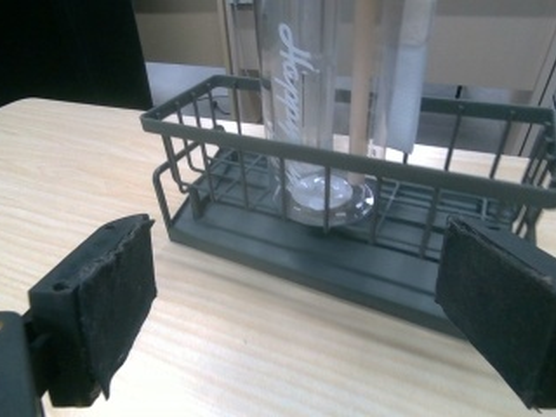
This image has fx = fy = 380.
**Question:** Report the point-to-point distance between the point at (431, 370) and the tumbler at (301, 86).
**Answer:** 0.161 m

**Question:** Please estimate how far the point at (457, 343) lies from the point at (148, 386).
**Answer:** 0.170 m

**Question:** What is the range offset of the point at (487, 160) behind the tumbler at (301, 86)?
**Answer:** 0.185 m

